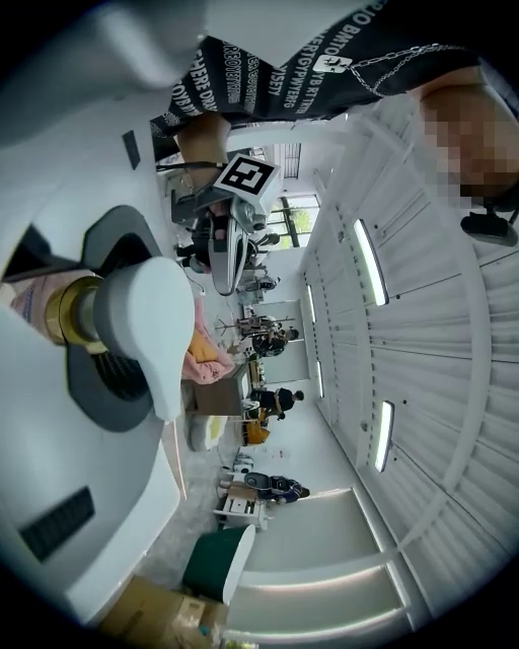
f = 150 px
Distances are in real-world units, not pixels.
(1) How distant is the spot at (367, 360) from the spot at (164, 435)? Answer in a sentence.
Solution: The straight-line distance between the spot at (164, 435) and the spot at (367, 360) is 2.97m.
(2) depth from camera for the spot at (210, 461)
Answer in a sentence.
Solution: The range from the camera to the spot at (210, 461) is 1.78m.
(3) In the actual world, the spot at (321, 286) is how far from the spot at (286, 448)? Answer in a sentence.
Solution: The distance of the spot at (321, 286) from the spot at (286, 448) is about 4.44m.
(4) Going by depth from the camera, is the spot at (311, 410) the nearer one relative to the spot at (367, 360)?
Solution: No
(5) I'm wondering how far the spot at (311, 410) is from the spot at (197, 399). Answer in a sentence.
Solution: Taking depth into account, the spot at (197, 399) and the spot at (311, 410) are 4.41m apart.
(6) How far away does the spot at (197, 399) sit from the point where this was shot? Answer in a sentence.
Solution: The depth of the spot at (197, 399) is 1.63m.
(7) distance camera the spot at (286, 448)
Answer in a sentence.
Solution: From where the picture was taken, the spot at (286, 448) is about 3.11m away.
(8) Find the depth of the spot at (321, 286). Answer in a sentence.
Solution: The spot at (321, 286) lies at roughly 4.15m from the camera.
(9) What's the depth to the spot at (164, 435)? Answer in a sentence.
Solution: The spot at (164, 435) sits 1.17m from the camera.
